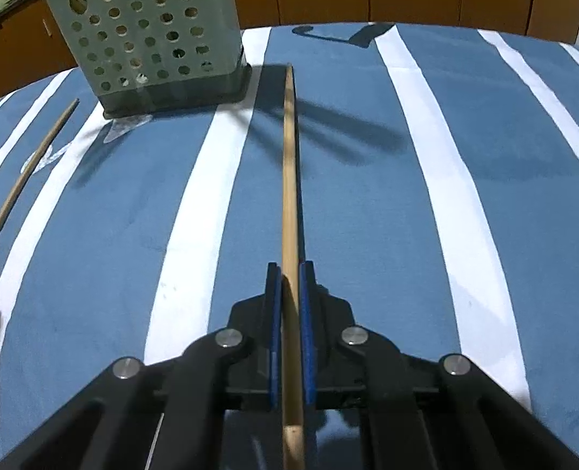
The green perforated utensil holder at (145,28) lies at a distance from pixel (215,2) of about 5.2 centimeters.
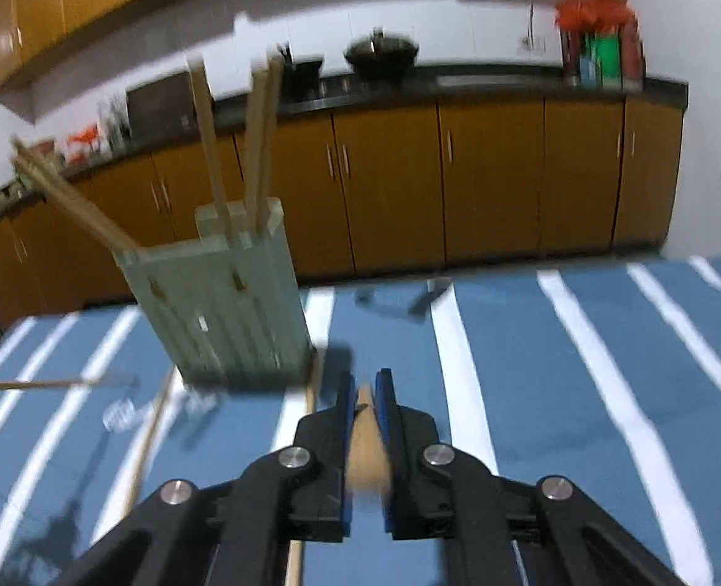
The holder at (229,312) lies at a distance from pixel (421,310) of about 19.6 centimeters.
